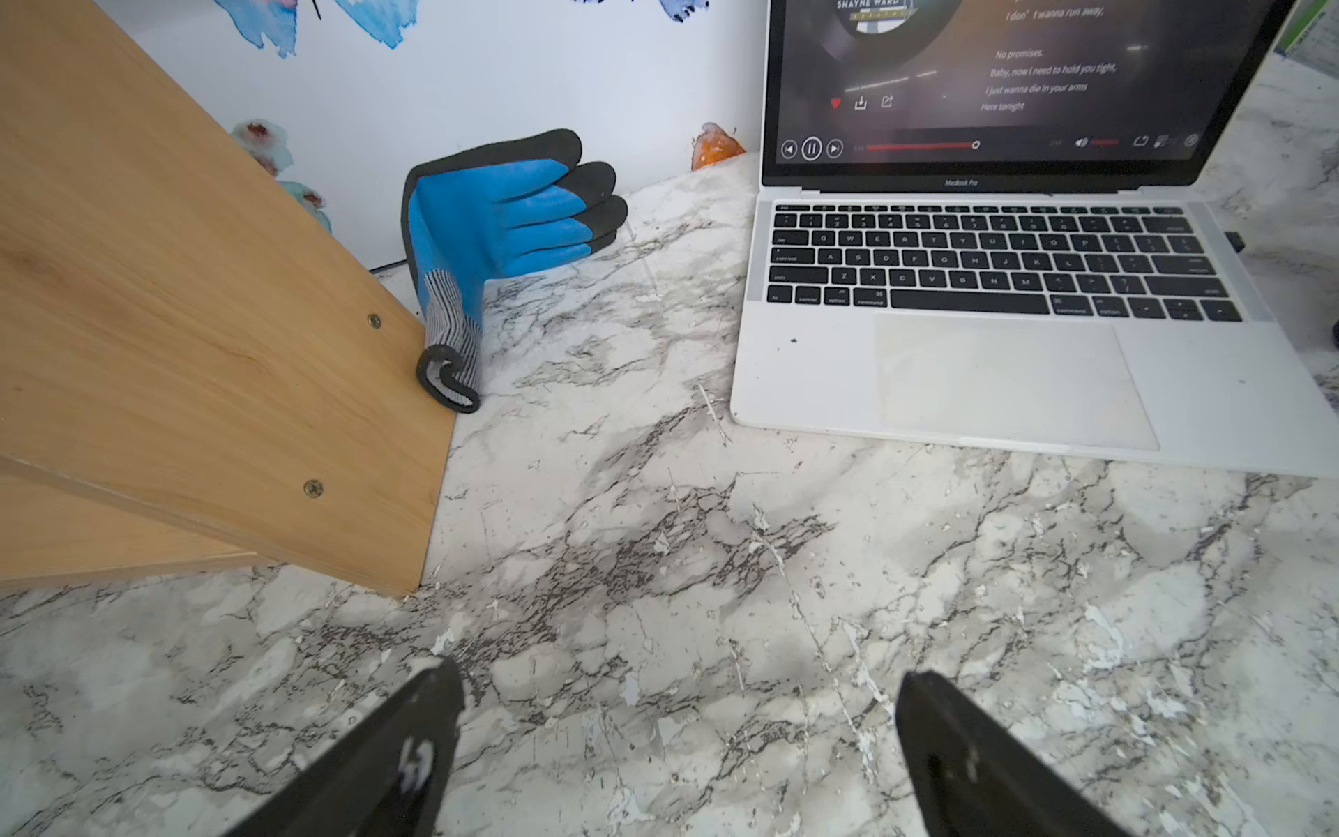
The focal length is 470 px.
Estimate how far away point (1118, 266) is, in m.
0.304
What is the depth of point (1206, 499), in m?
0.231
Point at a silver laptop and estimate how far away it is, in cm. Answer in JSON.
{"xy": [1001, 289], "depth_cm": 30.4}
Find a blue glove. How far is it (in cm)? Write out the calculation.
Position in the image: (504, 210)
Edges: (423, 314), (572, 132)
Apparent size = √((572 − 423)² + (314 − 132)²) = 235 px
Real size ≈ 15.0 cm
Distance = focal length × real size / apparent size = 470 × 15.0 / 235 = 30.0 cm
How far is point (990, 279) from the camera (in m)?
0.309
